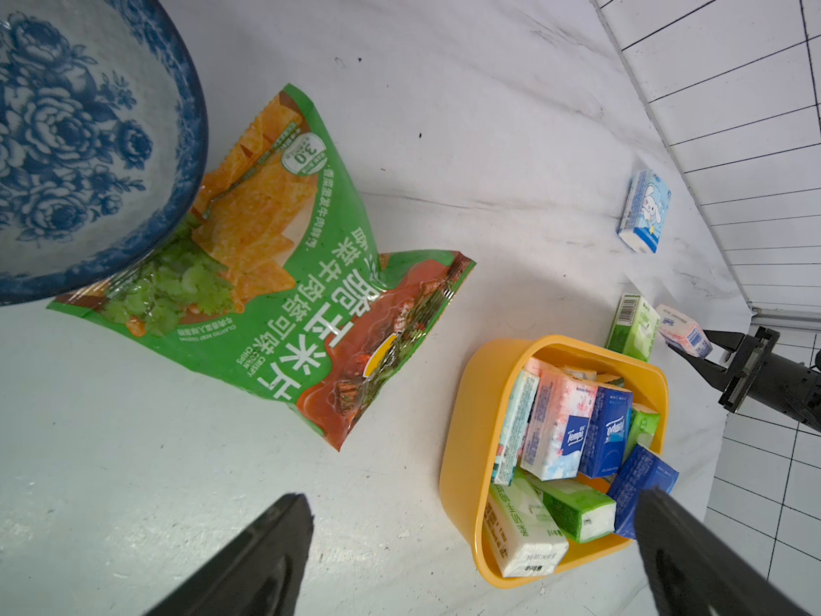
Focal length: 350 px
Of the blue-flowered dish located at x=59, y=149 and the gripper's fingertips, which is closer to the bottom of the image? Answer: the gripper's fingertips
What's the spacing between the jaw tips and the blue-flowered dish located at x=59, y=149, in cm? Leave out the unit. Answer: 20.2
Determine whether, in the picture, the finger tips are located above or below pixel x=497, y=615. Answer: above
